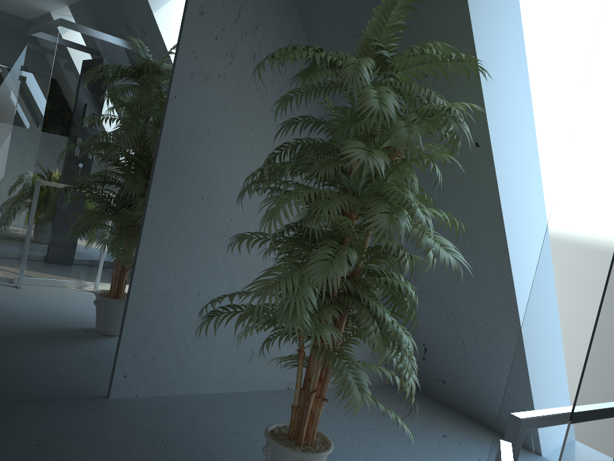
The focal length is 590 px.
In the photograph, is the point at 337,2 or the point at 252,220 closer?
the point at 337,2

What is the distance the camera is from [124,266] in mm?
2917

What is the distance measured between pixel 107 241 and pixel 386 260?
4.36 ft

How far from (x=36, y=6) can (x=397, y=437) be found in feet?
9.09

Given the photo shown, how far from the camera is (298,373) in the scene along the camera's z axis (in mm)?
2340

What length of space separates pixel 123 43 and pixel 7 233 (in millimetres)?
993

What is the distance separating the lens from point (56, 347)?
279cm

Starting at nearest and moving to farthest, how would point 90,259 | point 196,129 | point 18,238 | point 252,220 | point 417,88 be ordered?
point 417,88
point 18,238
point 90,259
point 196,129
point 252,220

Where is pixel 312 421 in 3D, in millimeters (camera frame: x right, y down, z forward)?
(21, 762, 2348)

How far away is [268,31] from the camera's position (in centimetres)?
314

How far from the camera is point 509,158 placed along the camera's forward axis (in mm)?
2743

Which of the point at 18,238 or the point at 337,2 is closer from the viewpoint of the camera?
the point at 18,238

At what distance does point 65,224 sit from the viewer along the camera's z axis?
2.71m

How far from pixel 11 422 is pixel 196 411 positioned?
2.88 ft

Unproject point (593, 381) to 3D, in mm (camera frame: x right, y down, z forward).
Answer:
(312, 165, 641)

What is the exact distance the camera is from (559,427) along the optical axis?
2.13 ft

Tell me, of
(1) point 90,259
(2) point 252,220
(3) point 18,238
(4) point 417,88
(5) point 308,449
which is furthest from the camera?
(2) point 252,220

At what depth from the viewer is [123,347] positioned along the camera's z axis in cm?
297

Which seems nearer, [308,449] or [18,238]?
[308,449]

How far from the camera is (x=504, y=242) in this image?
287 centimetres

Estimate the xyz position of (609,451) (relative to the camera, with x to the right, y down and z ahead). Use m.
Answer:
(0.33, 0.24, 0.64)

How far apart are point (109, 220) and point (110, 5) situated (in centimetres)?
97

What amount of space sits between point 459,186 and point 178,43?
153 cm
